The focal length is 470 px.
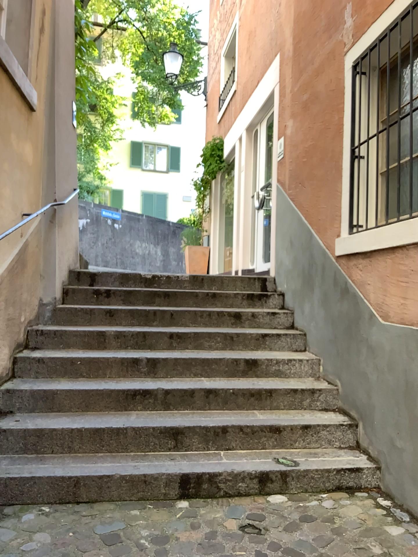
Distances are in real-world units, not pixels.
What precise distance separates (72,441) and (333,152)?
2729mm

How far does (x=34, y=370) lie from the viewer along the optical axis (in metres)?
3.33

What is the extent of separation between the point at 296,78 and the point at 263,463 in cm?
355

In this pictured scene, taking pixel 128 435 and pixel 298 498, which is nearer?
pixel 298 498

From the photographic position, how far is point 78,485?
2.49m

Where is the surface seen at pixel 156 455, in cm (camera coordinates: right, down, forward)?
(-31, 104, 274)

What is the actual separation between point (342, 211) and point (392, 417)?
1.47 metres

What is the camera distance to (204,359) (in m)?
3.64

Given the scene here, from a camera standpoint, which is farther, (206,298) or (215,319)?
(206,298)

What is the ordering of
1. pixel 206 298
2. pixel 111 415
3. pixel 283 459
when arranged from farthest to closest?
pixel 206 298 → pixel 111 415 → pixel 283 459

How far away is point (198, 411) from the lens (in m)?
3.12

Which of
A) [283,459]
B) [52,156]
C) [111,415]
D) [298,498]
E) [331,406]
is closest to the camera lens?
[298,498]

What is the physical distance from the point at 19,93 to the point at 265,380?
2.66 metres

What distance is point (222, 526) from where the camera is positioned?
226 cm

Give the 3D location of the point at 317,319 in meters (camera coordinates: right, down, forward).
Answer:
(0.87, 0.34, 3.75)

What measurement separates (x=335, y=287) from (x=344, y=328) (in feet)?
1.07

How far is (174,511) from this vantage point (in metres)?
2.39

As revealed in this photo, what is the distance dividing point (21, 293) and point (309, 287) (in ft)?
7.46

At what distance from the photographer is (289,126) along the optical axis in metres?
4.70

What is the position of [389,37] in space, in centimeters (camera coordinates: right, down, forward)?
(114, -152, 296)

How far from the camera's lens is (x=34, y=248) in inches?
140

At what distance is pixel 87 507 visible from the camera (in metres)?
2.41

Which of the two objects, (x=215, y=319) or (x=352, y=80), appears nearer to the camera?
(x=352, y=80)
